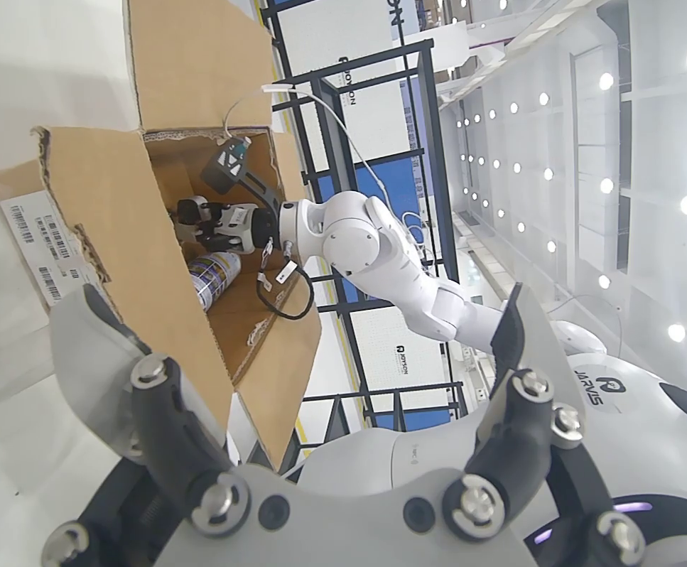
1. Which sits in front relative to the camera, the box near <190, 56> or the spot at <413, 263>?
The box near <190, 56>
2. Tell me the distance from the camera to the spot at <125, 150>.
19.8cm
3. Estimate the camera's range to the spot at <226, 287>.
51.5cm
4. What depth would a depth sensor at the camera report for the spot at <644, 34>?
356.3cm
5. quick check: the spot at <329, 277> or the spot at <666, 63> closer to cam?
The spot at <329, 277>
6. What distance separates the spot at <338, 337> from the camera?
376.8cm
